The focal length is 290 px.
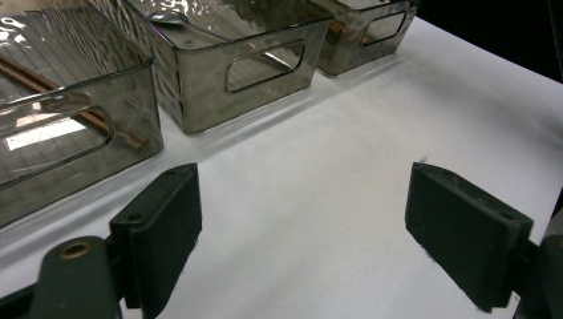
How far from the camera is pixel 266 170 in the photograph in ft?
0.747

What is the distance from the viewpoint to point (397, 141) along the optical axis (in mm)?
280

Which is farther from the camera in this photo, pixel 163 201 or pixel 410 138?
pixel 410 138

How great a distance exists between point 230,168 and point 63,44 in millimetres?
223

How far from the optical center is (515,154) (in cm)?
30.0

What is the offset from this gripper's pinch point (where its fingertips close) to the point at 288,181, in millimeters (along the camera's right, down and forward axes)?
(-4, 9, 111)

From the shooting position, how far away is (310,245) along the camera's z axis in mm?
193

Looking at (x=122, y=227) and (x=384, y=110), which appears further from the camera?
(x=384, y=110)

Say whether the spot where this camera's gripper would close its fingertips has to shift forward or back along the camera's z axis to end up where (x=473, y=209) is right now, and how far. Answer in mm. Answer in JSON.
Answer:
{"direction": "back", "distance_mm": 42}

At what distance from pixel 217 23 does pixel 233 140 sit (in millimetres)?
205

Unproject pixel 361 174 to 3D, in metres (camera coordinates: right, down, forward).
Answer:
(0.068, 0.012, 0.243)

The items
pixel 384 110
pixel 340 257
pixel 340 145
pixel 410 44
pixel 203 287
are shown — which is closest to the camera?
pixel 203 287

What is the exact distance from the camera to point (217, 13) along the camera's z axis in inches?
15.13

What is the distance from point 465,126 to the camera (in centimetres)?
31.6

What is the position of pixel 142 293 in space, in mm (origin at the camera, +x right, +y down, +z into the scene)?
(-32, 31, 66)

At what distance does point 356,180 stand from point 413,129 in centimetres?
10.7

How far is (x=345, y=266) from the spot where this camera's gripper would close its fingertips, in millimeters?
101

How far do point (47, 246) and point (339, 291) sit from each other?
0.566 feet

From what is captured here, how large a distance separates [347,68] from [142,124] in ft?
0.796

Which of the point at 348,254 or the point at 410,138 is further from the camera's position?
the point at 410,138

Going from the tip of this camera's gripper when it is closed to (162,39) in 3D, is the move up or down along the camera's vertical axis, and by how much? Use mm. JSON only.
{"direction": "up", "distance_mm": 86}

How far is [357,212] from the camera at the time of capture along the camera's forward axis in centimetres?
21.7

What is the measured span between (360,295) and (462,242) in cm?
11.8

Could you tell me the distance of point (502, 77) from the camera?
16.35 inches

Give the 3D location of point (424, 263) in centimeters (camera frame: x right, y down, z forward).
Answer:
(9.9, 7.2, 19.8)

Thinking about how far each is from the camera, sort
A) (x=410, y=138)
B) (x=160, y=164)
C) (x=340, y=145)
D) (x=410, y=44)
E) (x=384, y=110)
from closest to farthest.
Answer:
(x=160, y=164)
(x=340, y=145)
(x=410, y=138)
(x=384, y=110)
(x=410, y=44)

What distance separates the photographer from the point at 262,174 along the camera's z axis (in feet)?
0.737
